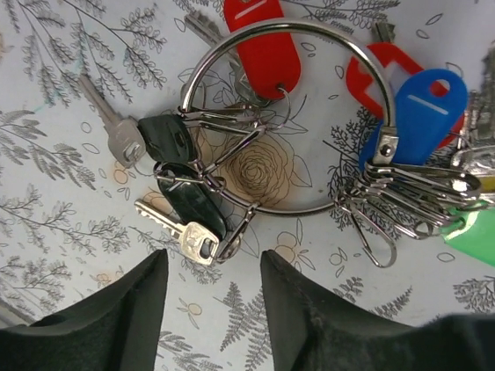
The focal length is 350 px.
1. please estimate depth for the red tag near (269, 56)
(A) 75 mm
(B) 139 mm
B
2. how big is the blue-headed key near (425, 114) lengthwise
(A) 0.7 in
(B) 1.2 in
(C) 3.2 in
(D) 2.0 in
B
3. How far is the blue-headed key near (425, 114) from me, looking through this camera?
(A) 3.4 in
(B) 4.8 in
B
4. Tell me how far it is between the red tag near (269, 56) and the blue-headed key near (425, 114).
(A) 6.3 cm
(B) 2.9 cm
A
